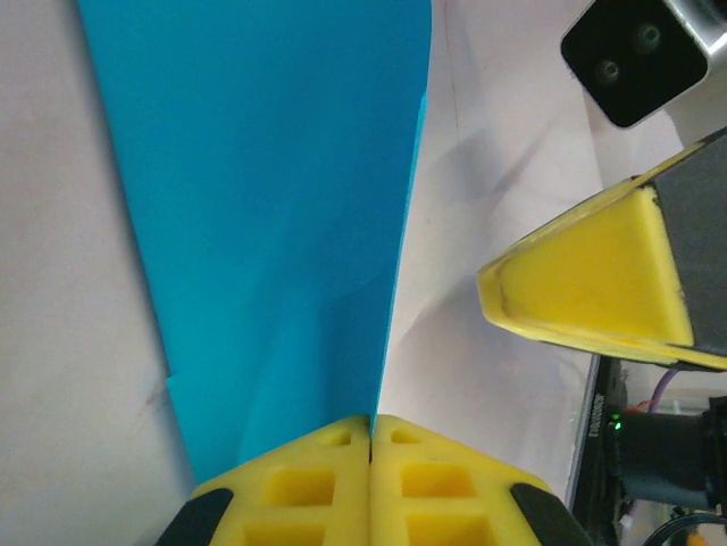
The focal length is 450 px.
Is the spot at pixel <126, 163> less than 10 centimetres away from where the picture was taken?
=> Yes
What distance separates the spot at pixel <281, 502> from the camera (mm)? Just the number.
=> 68
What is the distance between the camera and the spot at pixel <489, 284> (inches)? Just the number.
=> 4.7
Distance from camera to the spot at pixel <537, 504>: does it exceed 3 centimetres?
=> Yes
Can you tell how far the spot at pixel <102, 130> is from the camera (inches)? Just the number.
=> 3.0
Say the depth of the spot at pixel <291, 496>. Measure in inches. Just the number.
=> 2.8
